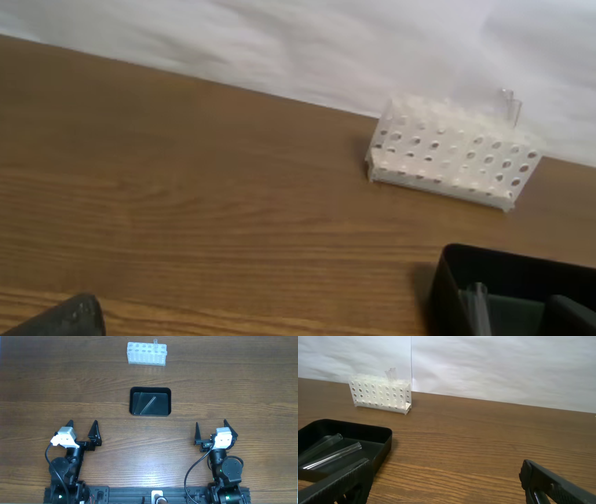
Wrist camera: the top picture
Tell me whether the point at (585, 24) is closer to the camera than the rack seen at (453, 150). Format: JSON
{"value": false}
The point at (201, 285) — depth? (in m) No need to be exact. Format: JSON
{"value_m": 0.33}
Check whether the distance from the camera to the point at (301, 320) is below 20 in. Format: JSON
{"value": true}
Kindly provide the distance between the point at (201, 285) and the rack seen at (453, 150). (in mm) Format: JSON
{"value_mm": 314}
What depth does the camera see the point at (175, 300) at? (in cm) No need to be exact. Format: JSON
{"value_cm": 31}
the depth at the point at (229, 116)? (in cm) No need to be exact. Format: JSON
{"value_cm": 55}
